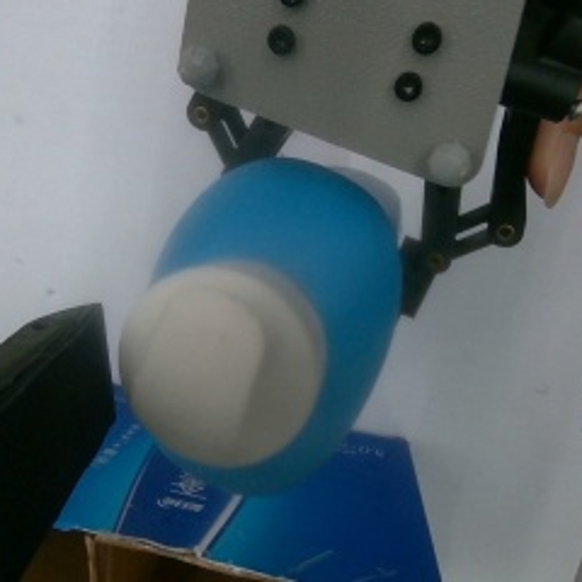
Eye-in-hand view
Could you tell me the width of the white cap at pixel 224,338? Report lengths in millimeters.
Around 32 mm

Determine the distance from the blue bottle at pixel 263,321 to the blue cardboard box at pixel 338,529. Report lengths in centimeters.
Around 21.7 cm

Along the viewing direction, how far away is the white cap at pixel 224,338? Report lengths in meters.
Around 0.077 m

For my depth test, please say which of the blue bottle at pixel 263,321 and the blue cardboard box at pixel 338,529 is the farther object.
The blue cardboard box

